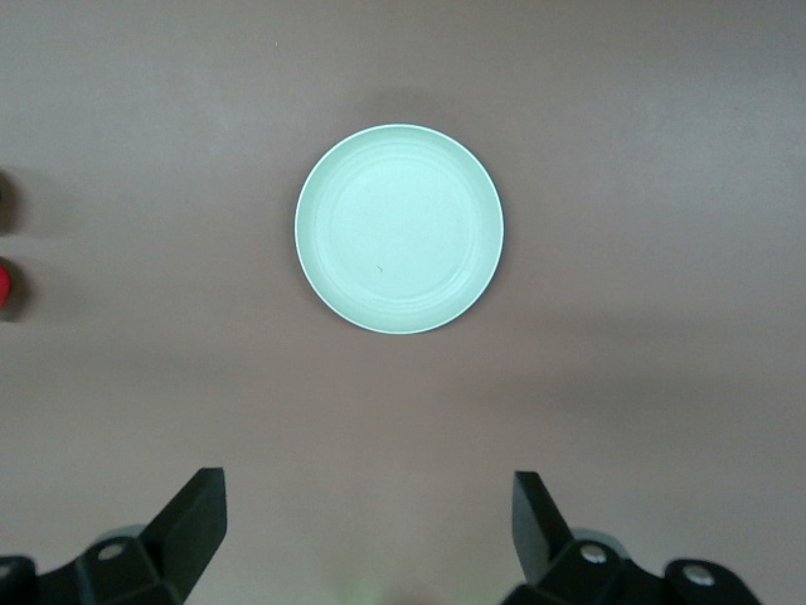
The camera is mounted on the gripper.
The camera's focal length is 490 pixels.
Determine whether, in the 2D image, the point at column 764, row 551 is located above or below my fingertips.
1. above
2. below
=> 2
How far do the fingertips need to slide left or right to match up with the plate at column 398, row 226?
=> Right 6mm
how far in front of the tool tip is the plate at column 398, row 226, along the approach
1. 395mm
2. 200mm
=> 1
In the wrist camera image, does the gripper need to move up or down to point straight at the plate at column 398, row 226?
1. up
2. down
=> 1
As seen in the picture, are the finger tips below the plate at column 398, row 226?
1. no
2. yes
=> 2
